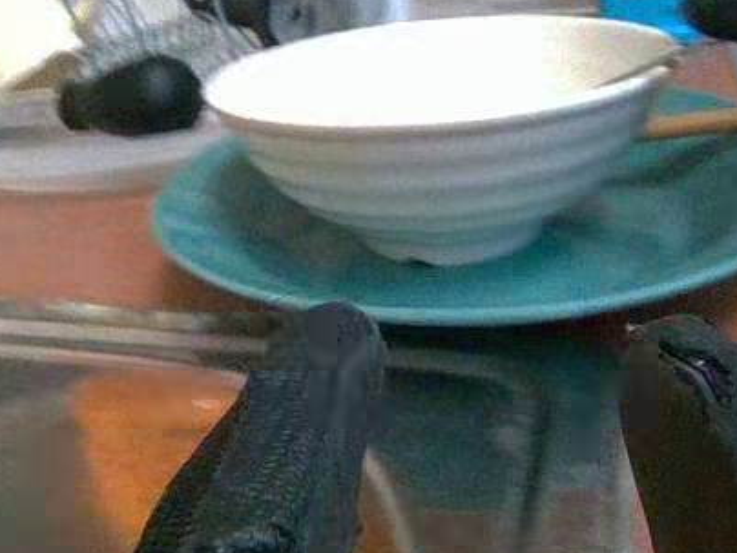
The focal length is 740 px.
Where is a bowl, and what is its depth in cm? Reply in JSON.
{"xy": [435, 137], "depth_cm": 19.1}
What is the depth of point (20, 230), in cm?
36.4
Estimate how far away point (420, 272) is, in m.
0.26
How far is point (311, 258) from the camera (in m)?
0.27
